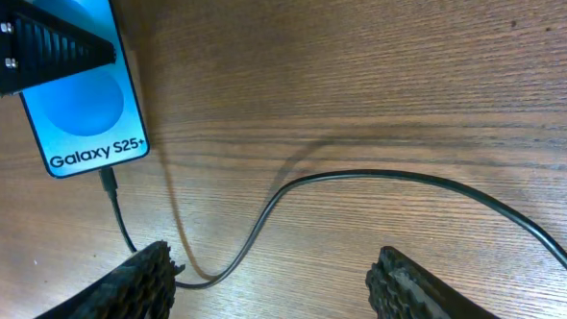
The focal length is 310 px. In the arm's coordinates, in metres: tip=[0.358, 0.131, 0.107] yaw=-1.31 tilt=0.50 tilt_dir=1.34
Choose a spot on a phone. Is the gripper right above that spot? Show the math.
Phone: at (81, 107)
Going straight down, the gripper lands at: (357, 167)
Gap right in the picture ≈ -0.199 m
Gap up in the picture ≈ 0.033 m
Picture right, in the arm's axes = (cos(yaw), sin(yaw)) = (cos(-1.31), sin(-1.31)) = (0.258, -0.966)
Picture up, in the arm's axes = (-sin(yaw), cos(yaw)) = (0.966, 0.258)
Move = gap right × picture right + gap up × picture up = -0.199 × (0.258, -0.966) + 0.033 × (0.966, 0.258) = (-0.019, 0.201) m
Target = tip + move = (0.358, 0.131) + (-0.019, 0.201) = (0.339, 0.332) m
Length of the move = √((-0.019)² + 0.201²) = 0.202 m
Lined up (within 0.02 m)? 0.202 ≥ 0.02, so no
